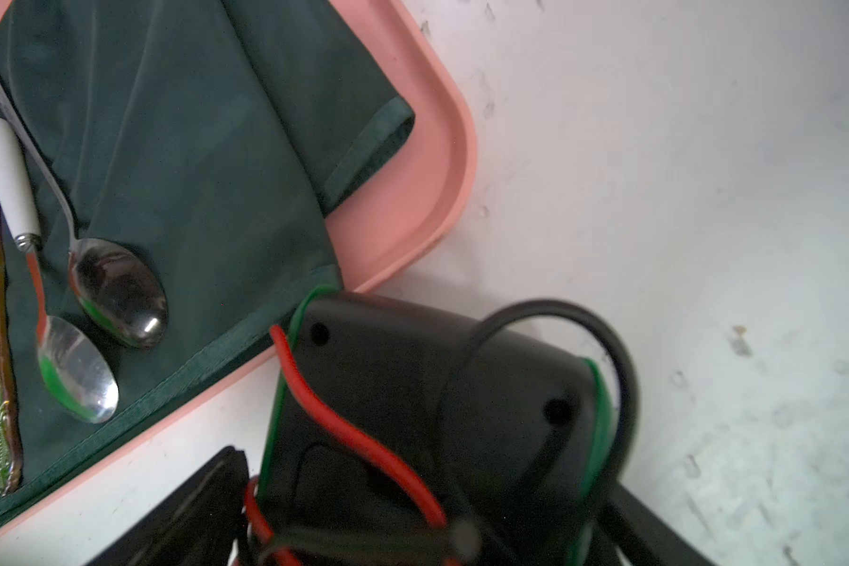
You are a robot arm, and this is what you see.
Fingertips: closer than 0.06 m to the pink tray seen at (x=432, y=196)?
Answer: no
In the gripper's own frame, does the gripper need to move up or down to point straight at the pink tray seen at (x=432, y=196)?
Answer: up
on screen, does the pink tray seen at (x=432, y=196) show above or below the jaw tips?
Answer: above
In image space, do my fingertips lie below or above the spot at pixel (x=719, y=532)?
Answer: above
